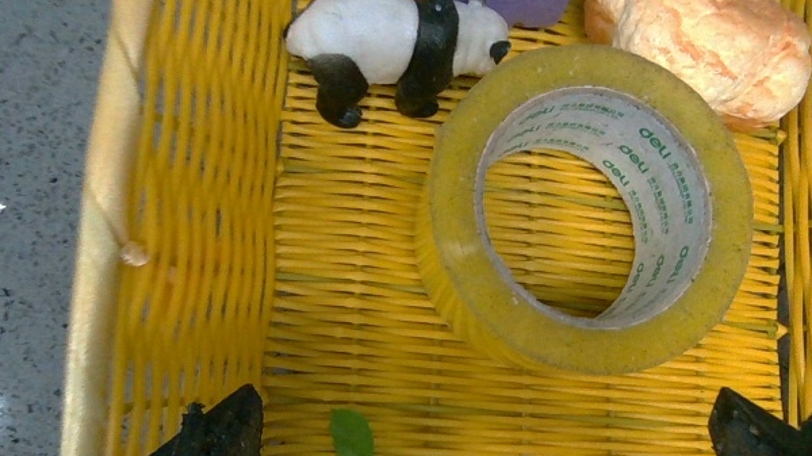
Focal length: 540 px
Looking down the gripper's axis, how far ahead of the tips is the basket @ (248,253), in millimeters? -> ~96 mm
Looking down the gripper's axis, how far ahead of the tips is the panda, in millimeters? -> ~121 mm
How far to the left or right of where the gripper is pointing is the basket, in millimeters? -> left 75 mm
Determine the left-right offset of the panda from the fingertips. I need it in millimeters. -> left 34 mm
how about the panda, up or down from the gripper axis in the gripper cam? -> up
